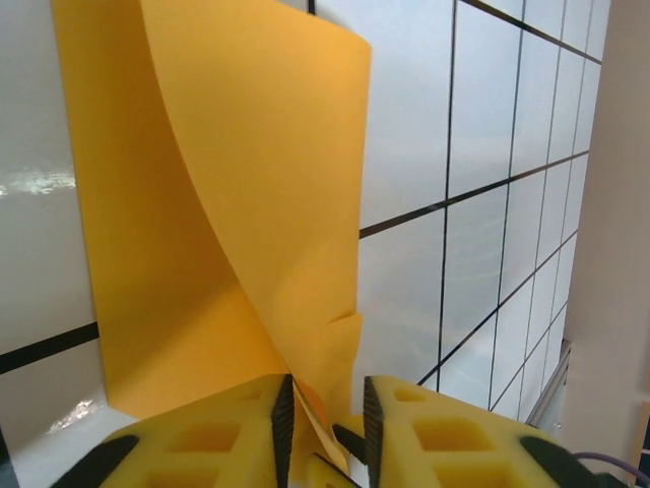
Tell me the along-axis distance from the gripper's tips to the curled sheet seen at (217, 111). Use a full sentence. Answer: In the gripper's forward direction, the gap from the tips to the curled sheet seen at (217, 111) measures 4.0 cm.
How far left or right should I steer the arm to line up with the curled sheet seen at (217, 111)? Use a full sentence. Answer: Measured sideways from the fingers, the position of the curled sheet seen at (217, 111) is 2.9 cm to the left.
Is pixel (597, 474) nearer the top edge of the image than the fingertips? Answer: No.
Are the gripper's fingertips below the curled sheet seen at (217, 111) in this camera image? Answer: Yes.
